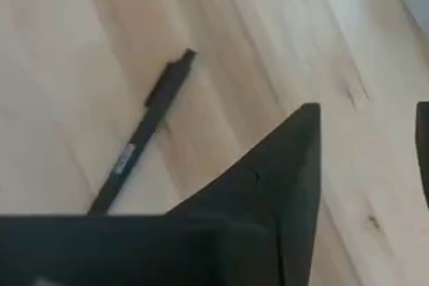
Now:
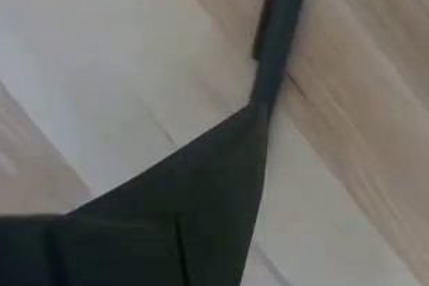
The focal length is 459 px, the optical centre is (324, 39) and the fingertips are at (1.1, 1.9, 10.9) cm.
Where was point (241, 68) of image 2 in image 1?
[135, 111]
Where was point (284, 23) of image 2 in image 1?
[170, 89]
